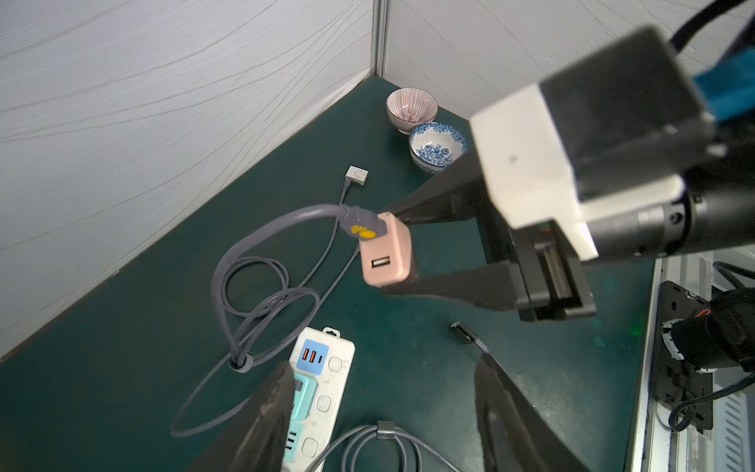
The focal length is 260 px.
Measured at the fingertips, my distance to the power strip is 28.5 cm.
